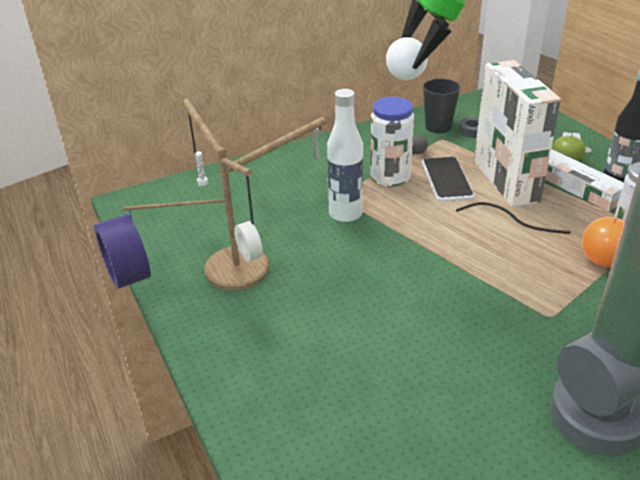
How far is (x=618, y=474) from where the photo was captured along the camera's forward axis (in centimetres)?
80.2

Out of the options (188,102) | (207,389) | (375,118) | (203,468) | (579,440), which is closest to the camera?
(579,440)

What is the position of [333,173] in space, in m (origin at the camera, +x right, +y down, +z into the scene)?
(0.023, -0.113, 1.168)

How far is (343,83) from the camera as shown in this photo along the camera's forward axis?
1.61 meters

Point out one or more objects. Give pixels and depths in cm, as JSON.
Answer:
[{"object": "box", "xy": [583, 181], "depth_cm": 123.5}]

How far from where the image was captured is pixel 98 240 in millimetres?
1005

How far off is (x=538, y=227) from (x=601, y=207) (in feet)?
0.46

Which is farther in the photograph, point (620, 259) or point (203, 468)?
point (203, 468)

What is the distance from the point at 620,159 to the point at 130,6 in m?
0.94

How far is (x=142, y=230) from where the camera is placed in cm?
121.8

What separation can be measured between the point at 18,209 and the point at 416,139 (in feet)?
6.99

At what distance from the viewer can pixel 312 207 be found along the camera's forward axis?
125.9cm

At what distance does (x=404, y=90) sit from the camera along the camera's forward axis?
67.04 inches

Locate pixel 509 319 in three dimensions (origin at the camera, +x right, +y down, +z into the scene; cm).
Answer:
(27.8, 11.7, 101.2)

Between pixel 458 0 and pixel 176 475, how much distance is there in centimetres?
146.7

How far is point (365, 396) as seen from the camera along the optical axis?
0.91 metres

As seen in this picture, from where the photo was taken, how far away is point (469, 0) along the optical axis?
165.0 cm

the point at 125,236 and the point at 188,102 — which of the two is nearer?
the point at 125,236
